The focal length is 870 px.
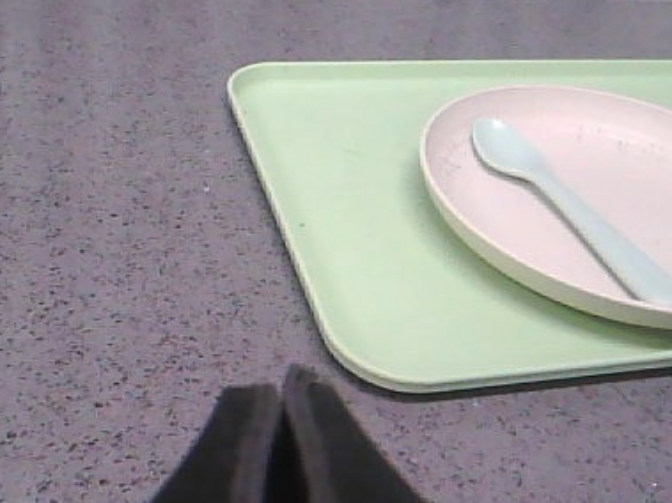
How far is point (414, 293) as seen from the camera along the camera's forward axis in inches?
15.43

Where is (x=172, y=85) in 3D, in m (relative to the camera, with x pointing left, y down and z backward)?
(0.098, -0.100, -0.515)

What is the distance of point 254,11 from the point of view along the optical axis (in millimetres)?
617

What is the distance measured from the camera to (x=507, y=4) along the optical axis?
0.700m

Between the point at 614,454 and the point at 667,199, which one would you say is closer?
the point at 614,454

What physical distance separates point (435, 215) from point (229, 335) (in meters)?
0.140

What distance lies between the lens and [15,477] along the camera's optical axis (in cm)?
28.6

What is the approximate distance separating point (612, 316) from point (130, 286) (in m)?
0.204

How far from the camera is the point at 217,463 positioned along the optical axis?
0.310ft

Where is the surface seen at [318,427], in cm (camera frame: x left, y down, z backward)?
(0.2, 2.1, -10.3)

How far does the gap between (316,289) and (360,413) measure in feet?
0.227

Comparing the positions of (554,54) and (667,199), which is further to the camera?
(554,54)

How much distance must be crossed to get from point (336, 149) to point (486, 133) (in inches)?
3.32

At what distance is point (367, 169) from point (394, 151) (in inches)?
1.06

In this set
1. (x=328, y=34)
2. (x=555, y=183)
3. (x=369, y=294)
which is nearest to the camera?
(x=369, y=294)

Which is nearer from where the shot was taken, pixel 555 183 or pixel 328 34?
pixel 555 183

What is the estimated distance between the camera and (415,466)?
31.8 centimetres

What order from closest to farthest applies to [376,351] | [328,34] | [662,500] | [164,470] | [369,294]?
[164,470]
[662,500]
[376,351]
[369,294]
[328,34]

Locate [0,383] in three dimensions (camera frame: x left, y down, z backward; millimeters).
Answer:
(124, 49, -317)

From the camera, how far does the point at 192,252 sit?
0.394 m

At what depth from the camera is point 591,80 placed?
0.597 m

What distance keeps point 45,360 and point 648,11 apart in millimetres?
591

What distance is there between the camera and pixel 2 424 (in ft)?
0.992
